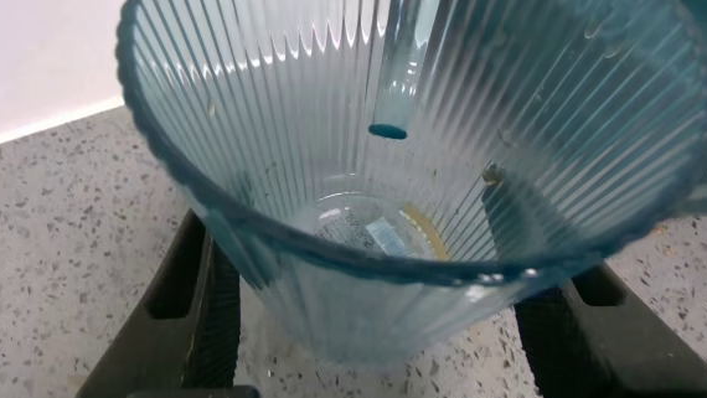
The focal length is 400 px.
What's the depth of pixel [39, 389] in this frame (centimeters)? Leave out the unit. 14.0
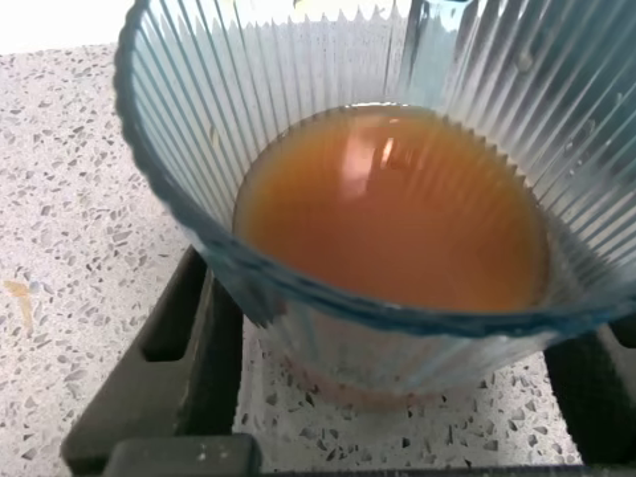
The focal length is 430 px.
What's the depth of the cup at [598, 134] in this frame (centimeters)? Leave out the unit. 9.1
